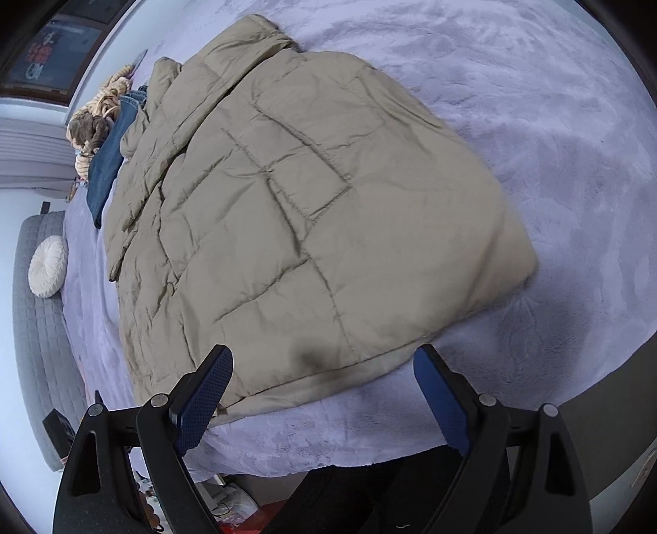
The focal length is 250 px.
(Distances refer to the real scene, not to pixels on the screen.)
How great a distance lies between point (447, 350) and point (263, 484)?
1486 mm

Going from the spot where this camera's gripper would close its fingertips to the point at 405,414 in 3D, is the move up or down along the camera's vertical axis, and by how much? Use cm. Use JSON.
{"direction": "down", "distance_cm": 5.1}

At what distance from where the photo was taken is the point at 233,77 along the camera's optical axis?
20.7 cm

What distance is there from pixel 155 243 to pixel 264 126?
184 mm

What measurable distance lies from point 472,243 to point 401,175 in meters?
0.056

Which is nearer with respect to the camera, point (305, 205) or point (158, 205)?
point (305, 205)

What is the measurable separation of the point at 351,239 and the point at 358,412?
115 millimetres

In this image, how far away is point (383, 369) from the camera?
0.450ft

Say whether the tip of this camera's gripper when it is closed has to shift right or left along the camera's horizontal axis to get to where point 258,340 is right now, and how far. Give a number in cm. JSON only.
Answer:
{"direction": "left", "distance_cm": 4.7}

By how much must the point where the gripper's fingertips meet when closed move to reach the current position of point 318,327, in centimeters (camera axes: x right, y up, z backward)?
(-0.3, 0.7, -2.4)

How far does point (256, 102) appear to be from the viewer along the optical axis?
0.194m

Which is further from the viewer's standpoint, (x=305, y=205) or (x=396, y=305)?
(x=305, y=205)

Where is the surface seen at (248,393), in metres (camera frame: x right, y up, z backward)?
(-0.059, -0.091, -0.180)

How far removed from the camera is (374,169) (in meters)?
0.139

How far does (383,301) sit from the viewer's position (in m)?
0.135

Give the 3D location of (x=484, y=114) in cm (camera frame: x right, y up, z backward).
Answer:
(10.9, 11.1, -11.6)

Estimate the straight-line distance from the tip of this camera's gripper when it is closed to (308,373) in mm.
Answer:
35

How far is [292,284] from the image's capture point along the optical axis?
0.165 m

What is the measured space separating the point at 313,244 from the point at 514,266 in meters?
0.119

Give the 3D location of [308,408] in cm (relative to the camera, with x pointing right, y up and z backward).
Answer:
(-1.0, -9.6, -17.1)

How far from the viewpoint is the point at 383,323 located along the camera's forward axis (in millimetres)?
134

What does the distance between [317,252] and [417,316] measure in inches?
2.82

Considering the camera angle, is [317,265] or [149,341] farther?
[149,341]

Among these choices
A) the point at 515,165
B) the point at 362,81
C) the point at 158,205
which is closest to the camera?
the point at 515,165

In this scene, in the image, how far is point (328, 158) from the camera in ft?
0.503

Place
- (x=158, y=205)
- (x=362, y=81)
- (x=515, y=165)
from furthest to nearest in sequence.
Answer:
(x=158, y=205)
(x=362, y=81)
(x=515, y=165)

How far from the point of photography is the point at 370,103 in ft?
0.465
